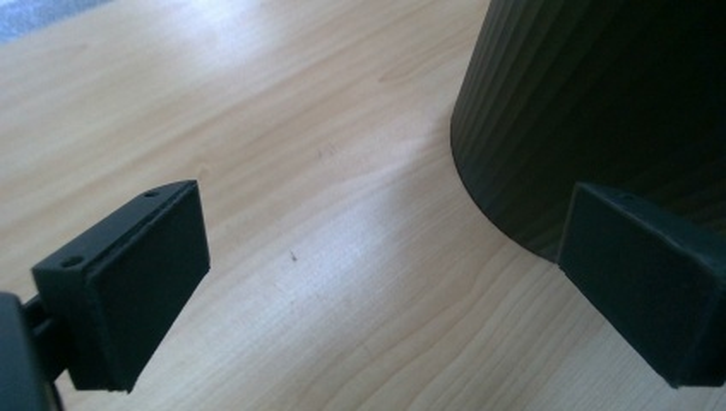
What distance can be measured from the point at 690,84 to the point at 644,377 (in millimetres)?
184

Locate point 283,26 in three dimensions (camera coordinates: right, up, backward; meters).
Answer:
(-0.070, 0.158, -0.326)

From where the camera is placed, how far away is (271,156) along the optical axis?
0.888ft

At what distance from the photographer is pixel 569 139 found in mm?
174

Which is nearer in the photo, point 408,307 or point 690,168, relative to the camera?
point 690,168

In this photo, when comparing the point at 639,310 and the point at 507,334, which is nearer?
the point at 639,310

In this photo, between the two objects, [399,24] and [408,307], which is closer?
[408,307]

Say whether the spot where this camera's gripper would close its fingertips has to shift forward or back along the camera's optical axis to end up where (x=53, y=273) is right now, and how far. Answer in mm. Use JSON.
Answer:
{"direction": "back", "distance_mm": 59}

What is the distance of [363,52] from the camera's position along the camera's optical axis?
0.319m

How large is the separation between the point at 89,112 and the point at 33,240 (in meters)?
0.102

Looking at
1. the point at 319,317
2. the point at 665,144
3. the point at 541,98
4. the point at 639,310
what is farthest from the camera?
the point at 319,317

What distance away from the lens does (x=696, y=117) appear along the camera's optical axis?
0.129m

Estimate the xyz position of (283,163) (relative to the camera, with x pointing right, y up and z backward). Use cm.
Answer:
(-5.8, 3.0, -26.9)

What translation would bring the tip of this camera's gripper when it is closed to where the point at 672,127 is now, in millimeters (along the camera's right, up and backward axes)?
(105, 31, -25)

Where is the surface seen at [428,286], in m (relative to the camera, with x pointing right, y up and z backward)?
(0.042, -0.052, -0.237)

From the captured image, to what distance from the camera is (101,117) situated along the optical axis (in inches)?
10.91

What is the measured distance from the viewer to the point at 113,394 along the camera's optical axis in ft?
0.669

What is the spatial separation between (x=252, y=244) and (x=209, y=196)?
4.8 cm

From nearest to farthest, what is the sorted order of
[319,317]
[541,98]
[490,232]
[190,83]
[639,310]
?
[639,310] < [541,98] < [319,317] < [490,232] < [190,83]

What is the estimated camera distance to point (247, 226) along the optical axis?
0.247m

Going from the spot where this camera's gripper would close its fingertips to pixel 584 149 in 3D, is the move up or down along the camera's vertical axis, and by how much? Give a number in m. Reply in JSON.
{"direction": "up", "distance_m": 0.028}

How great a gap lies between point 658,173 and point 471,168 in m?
0.113

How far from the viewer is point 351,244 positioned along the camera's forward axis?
0.246 metres

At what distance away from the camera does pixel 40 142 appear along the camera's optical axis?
265mm

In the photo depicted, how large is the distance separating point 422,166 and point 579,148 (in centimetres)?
11.7

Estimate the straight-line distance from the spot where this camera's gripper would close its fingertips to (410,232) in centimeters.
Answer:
14.3

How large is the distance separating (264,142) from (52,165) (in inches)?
5.80
